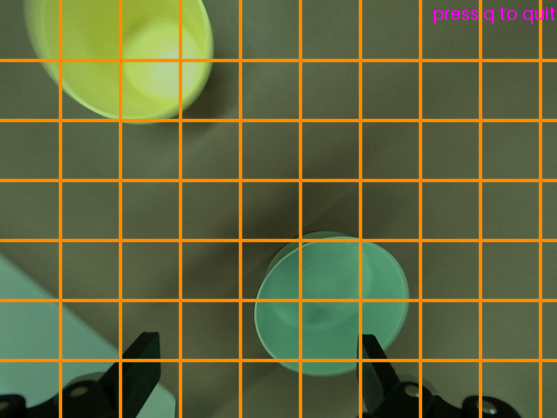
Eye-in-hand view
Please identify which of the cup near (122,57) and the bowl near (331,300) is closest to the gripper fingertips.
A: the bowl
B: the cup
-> A
